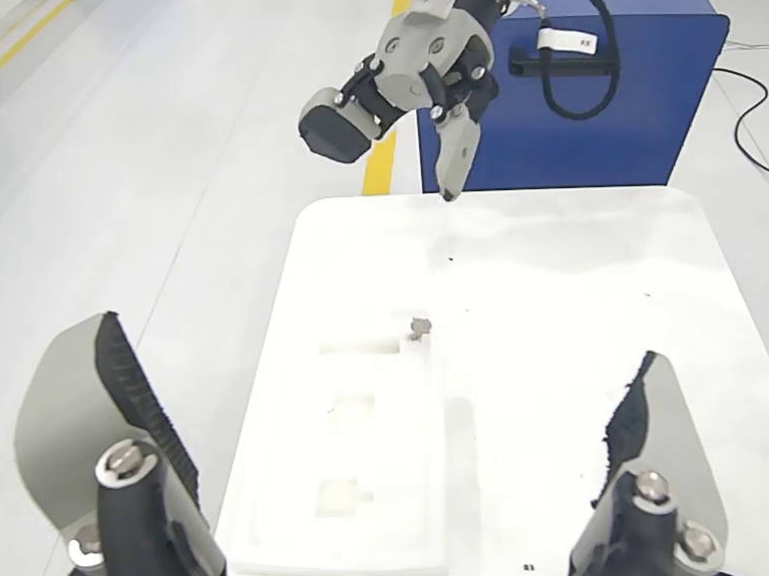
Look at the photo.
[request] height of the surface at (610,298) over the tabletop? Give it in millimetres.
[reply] 0 mm
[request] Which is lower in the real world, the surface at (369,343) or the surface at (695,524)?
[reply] The surface at (369,343)
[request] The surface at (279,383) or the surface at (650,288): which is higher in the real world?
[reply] The surface at (279,383)
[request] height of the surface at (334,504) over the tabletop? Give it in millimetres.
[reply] 23 mm
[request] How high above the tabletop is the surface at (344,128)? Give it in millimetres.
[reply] 301 mm
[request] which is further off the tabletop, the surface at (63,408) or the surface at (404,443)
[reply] The surface at (63,408)
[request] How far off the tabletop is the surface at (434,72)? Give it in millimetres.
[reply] 344 mm
